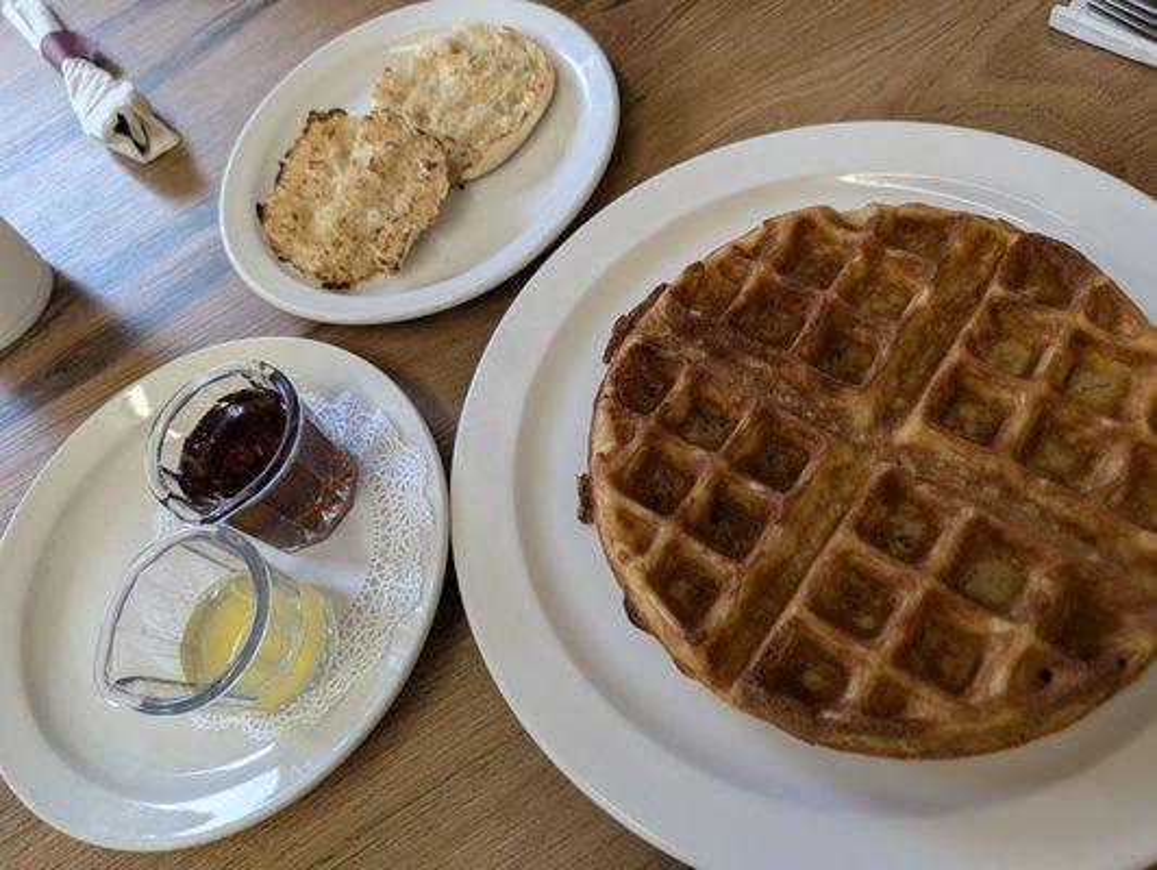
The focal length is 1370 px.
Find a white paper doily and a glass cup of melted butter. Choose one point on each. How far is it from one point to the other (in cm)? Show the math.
White paper doily: at (329, 562), depth ≈ 47.6 cm
Glass cup of melted butter: at (212, 629), depth ≈ 45.9 cm
Difference across the image ≈ 4.2 cm
Depth difference = 47.6 - 45.9 = 1.7 cm
Distance = sqrt(difference across the image^2 + depth difference^2) = sqrt(4.2^2 + 1.7^2) = 4.5 cm
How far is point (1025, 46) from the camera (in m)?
0.53
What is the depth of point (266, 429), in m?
0.49
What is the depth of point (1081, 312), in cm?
42.0
